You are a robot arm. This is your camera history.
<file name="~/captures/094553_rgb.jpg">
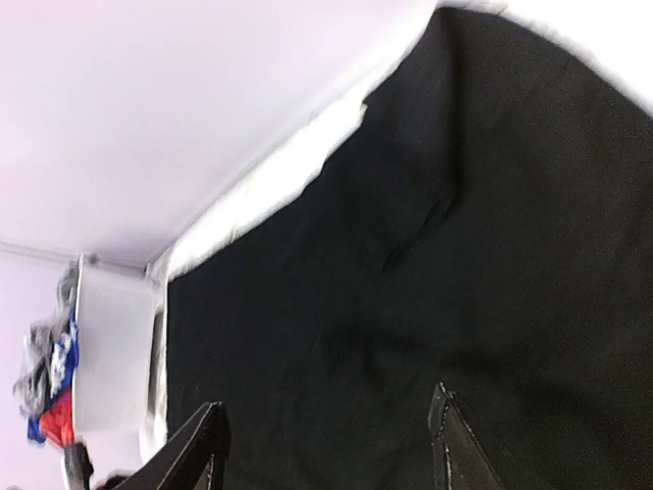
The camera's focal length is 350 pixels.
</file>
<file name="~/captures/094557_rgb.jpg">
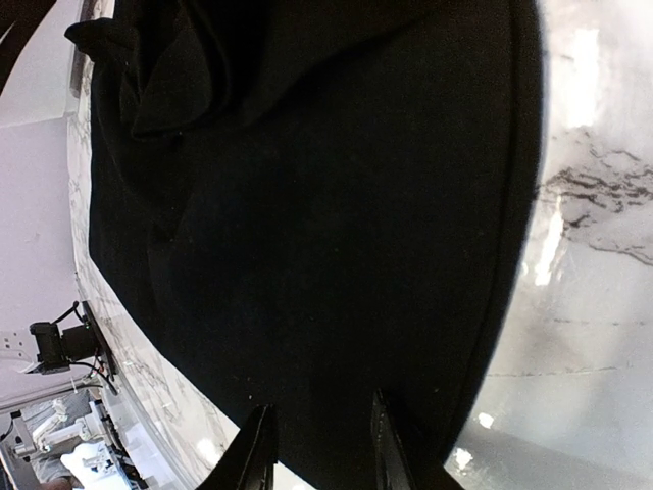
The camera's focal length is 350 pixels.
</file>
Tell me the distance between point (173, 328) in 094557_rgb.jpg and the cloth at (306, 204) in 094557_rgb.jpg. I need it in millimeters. About 114 millimeters apart.
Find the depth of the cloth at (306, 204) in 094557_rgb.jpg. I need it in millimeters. It's roughly 94 millimeters from the lens.
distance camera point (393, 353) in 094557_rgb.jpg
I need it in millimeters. It's 86 millimeters away.
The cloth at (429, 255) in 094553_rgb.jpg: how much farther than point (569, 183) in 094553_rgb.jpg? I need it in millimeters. About 61 millimeters further away.
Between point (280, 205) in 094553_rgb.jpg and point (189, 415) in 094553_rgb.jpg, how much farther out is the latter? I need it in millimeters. Just about 96 millimeters.
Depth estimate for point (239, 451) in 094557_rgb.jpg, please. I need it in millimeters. Somewhere near 69 millimeters.
